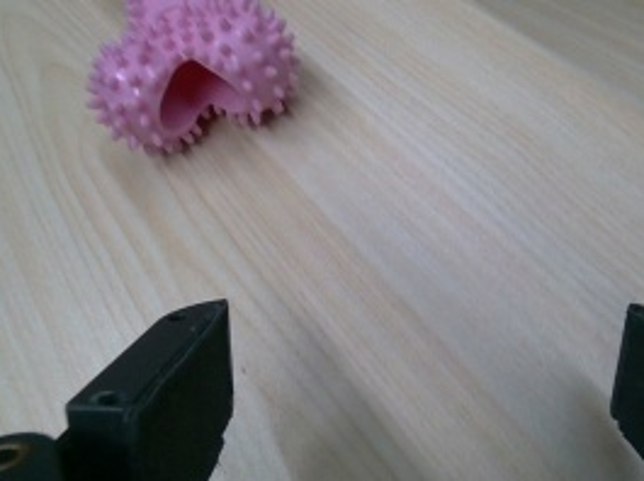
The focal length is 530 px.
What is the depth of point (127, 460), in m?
0.062
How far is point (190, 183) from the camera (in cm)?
15.5
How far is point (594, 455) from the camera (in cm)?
10.9
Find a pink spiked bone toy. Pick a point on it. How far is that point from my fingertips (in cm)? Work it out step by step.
Where the fingertips would meet: pixel (412, 322), depth ≈ 11.2 cm
Pink spiked bone toy: pixel (202, 59), depth ≈ 13.8 cm
Forward = object depth - fingertip depth = 13.8 - 11.2 = 2.6 cm
Right of the fingertips ≈ -5.3 cm
Down from the fingertips ≈ -6.7 cm
Distance = √(forward² + right² + down²) = √(2.6² + (-5.3)² + (-6.7)²) = 8.9 cm
